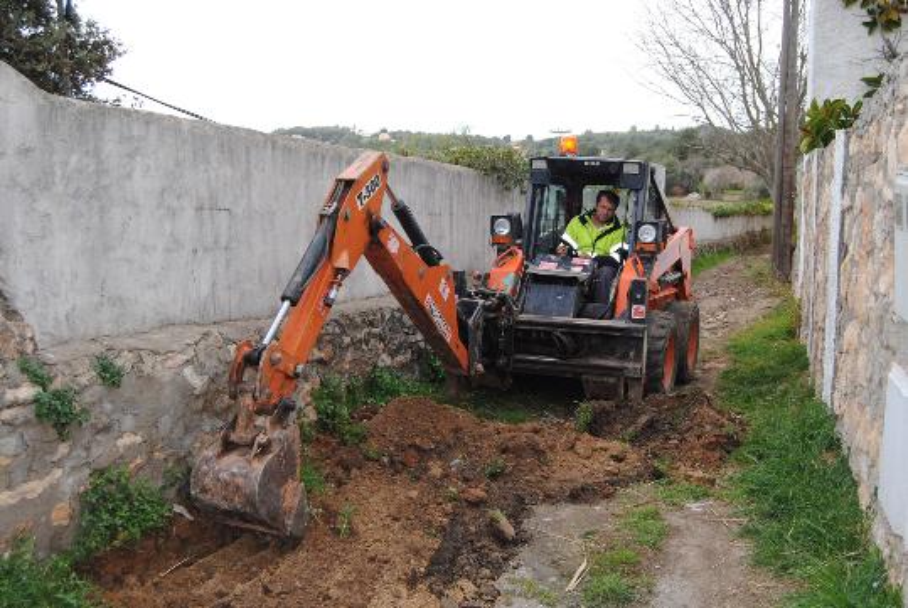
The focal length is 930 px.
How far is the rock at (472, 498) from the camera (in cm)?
607.8
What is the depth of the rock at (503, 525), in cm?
568.4
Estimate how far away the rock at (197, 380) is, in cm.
561.3
